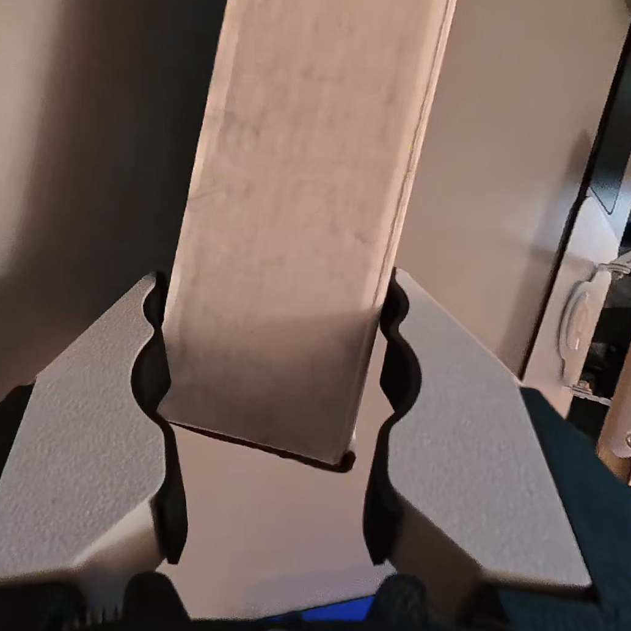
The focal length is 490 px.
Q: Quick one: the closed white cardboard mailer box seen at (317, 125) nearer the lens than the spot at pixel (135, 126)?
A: yes
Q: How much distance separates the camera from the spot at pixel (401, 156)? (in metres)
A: approximately 0.114 metres
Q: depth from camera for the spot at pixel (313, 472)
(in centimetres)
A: approximately 28.5 centimetres
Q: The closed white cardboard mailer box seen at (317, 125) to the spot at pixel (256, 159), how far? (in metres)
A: approximately 0.016 metres
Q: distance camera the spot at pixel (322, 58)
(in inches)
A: approximately 4.5 inches
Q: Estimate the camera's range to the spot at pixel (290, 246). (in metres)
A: approximately 0.116 metres
